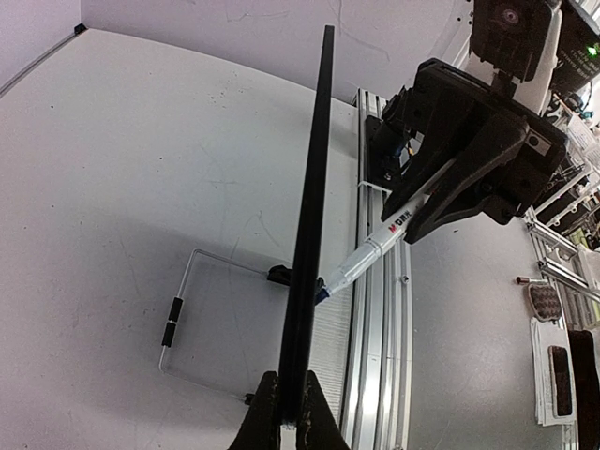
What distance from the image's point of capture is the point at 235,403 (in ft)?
0.981

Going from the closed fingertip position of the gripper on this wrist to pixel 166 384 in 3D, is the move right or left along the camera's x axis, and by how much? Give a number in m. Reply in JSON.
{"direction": "left", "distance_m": 0.132}

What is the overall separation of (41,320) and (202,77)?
0.521 m

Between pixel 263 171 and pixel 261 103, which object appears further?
pixel 261 103

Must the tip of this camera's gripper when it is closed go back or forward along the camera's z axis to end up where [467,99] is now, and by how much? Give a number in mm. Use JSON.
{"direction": "forward", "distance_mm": 50}

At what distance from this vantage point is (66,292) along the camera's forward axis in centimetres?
29.8

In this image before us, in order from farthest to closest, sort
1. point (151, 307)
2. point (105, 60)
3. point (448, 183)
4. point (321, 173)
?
point (105, 60) → point (151, 307) → point (448, 183) → point (321, 173)

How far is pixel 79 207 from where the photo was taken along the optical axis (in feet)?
1.177

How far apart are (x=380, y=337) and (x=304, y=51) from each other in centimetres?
59.4

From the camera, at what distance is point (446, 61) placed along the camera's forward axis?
0.429m

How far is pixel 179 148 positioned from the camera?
46.8 cm

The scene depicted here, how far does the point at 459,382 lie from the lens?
38.6 centimetres

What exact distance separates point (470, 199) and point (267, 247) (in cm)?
29.5

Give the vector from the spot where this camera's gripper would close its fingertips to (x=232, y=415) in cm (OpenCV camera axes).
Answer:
(-6.3, 15.6, 19.7)

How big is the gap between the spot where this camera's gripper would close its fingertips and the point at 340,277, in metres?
0.043

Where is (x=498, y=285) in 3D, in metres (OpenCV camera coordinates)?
(0.402, 0.129, 0.525)

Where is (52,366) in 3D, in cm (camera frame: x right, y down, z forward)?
(-25.7, 15.7, 24.9)

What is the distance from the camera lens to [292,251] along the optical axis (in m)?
0.429

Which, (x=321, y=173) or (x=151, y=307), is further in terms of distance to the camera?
(x=151, y=307)

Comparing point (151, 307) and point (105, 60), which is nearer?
point (151, 307)

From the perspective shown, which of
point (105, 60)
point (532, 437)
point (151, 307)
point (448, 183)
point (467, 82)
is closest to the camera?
point (448, 183)

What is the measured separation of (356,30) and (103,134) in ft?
1.756

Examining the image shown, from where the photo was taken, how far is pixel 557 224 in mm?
1703

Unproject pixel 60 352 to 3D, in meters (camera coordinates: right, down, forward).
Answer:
(-0.250, 0.144, 0.261)

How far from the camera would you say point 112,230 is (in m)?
0.360

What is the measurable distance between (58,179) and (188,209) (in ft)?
0.667

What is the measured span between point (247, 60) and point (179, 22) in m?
0.190
